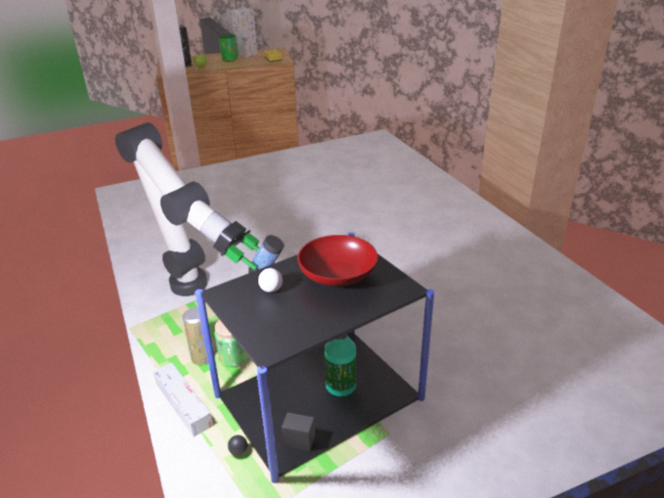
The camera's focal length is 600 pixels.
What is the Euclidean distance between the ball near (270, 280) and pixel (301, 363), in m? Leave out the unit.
0.3
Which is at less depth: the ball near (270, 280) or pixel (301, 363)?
ball near (270, 280)
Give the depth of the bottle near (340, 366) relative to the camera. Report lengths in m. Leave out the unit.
1.2
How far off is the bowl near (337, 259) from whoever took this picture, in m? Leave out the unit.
1.2
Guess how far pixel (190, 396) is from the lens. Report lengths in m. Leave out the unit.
1.2
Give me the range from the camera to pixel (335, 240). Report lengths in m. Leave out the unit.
1.2
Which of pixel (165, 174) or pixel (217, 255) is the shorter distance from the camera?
pixel (165, 174)
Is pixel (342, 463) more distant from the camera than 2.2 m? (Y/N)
N.
